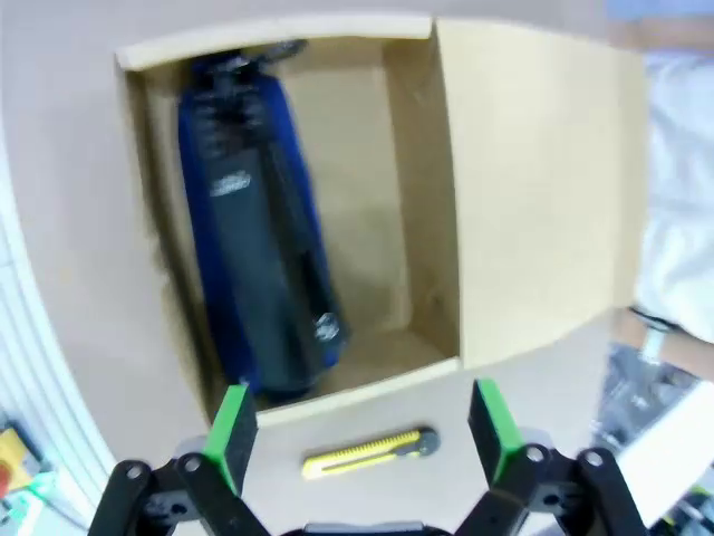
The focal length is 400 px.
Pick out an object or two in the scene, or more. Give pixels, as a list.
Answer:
- black stapler (268, 269)
- blue pouch (201, 245)

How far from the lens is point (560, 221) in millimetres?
276

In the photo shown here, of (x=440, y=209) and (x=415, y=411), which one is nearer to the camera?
(x=440, y=209)

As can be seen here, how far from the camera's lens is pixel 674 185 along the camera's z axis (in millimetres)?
370

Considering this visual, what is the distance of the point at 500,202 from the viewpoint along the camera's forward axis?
254 mm

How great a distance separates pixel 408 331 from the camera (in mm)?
346

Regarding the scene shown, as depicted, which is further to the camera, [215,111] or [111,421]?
[111,421]

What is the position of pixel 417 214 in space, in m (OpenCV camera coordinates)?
(0.046, -0.046, 0.303)

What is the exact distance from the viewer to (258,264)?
0.648 ft

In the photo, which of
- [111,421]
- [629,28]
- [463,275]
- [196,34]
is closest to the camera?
[196,34]

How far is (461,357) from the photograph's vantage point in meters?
0.280

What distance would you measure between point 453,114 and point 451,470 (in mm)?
392

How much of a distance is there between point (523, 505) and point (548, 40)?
0.923 ft

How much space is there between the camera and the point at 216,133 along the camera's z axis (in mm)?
186

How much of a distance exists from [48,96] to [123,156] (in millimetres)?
84

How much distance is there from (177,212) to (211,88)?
116 mm

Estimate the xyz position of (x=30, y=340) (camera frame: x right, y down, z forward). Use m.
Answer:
(-0.399, 0.078, 0.374)

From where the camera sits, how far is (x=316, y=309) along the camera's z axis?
0.779ft
